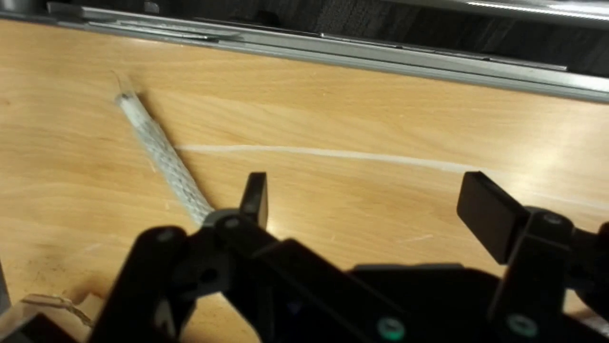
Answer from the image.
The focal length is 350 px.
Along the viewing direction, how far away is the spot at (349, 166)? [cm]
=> The camera is 25.6 centimetres from the spot at (349, 166).
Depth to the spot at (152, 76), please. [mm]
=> Estimated at 253 millimetres.
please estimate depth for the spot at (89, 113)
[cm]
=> The camera is 26.9 centimetres from the spot at (89, 113).
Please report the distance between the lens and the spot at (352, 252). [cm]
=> That's 27.7 centimetres.
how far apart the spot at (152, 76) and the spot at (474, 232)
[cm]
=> Looks like 23.0 centimetres.
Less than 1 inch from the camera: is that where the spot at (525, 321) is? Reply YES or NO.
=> NO
